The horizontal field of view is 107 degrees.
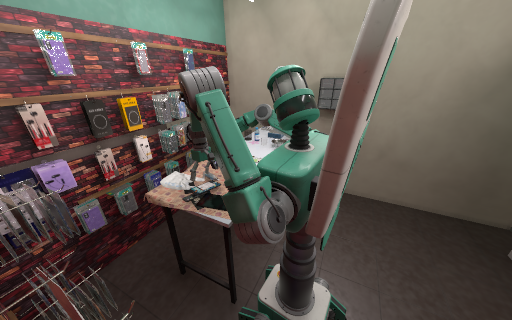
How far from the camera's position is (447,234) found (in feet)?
5.936

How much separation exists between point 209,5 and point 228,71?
69.4cm

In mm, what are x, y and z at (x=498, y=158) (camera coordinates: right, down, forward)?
(2140, -13, 1694)

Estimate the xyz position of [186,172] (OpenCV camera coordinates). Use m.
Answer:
(-0.503, 0.091, 1.390)

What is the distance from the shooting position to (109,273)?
4.921ft

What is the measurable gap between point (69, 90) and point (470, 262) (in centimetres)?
314.8

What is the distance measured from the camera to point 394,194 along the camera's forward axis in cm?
219.1

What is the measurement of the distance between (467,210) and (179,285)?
9.122 feet

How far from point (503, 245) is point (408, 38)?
1997 millimetres

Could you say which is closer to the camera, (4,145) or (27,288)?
(4,145)

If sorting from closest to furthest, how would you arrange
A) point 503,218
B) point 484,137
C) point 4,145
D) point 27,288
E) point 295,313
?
point 295,313 < point 4,145 < point 27,288 < point 484,137 < point 503,218

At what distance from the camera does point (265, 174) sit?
0.528 metres

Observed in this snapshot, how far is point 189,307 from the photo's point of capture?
127.5cm

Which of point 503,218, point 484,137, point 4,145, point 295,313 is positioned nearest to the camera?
point 295,313

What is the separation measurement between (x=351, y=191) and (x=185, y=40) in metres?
2.496

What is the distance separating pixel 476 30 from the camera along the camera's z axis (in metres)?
1.478

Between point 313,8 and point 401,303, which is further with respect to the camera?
point 313,8

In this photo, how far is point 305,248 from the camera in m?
0.751

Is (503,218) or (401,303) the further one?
(503,218)

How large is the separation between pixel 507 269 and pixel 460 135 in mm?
1106

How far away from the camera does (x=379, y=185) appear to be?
87.68 inches

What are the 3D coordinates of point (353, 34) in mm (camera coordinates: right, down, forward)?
(922, -1187, 1816)

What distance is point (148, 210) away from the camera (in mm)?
1821
